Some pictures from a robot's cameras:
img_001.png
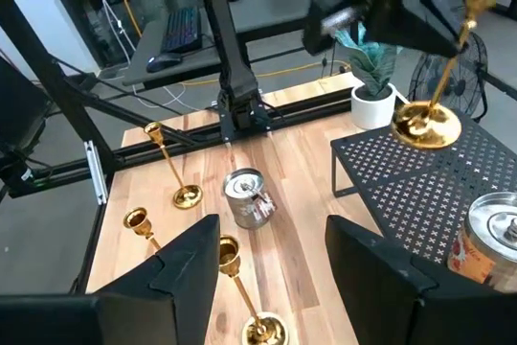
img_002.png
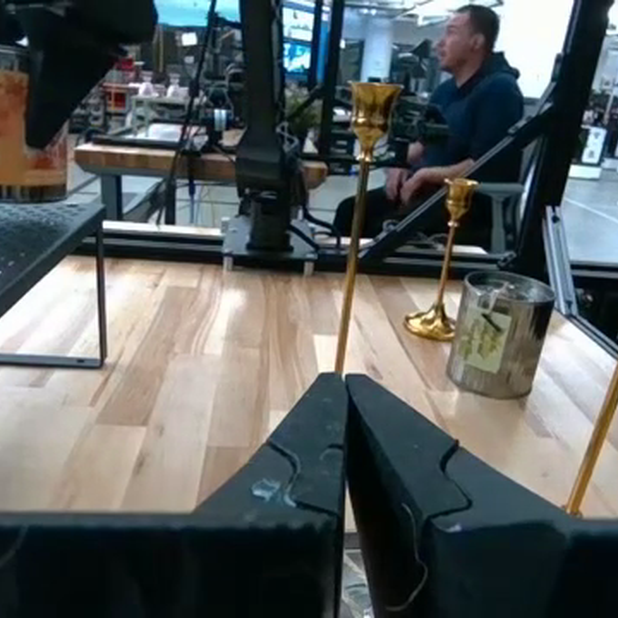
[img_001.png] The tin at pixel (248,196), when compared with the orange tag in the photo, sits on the left.
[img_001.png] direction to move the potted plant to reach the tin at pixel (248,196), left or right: left
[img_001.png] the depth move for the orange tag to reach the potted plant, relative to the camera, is farther
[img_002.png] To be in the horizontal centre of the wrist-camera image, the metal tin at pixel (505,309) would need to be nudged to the left.
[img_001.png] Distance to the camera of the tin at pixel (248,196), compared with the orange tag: farther.
